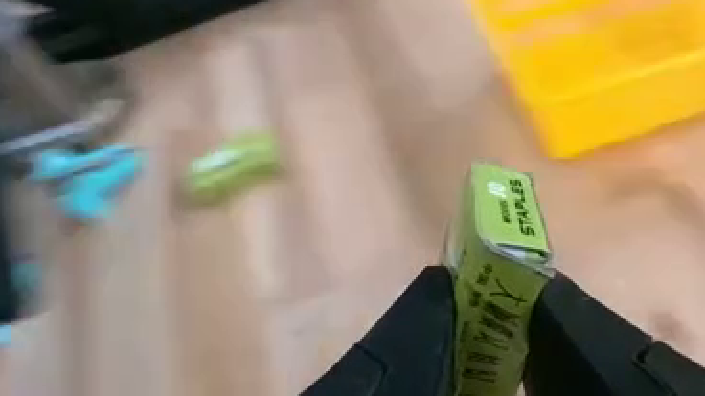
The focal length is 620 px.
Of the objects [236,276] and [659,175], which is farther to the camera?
[236,276]

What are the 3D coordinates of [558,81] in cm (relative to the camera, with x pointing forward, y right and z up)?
(35.8, 12.2, 7.0)

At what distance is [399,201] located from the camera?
336mm

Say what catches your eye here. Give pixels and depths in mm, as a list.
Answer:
- small green box (495, 310): 91 mm

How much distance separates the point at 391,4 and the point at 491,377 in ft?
1.29

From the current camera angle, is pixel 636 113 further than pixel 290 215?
No

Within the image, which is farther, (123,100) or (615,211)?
(123,100)

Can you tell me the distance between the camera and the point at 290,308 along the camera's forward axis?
31.3cm

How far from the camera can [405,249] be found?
315mm

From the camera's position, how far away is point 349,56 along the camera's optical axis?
0.43m

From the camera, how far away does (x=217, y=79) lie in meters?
0.45

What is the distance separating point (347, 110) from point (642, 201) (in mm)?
187

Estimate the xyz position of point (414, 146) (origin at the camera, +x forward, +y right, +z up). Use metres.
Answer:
(0.357, 0.036, 0.030)

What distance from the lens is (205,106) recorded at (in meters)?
0.44

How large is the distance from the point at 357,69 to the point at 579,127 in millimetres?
170

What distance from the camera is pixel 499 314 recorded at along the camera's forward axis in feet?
0.30

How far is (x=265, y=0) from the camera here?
502 mm

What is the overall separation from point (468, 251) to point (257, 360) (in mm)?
229
